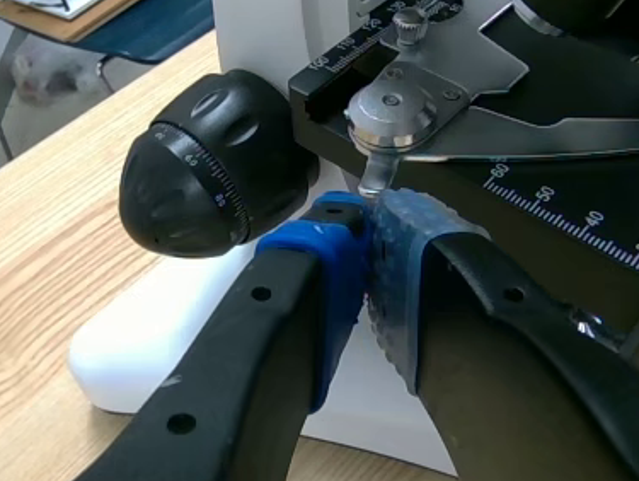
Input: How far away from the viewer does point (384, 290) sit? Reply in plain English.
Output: It's roughly 0.120 metres from the lens.
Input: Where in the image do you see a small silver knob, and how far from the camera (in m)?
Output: (391, 115), 0.140 metres
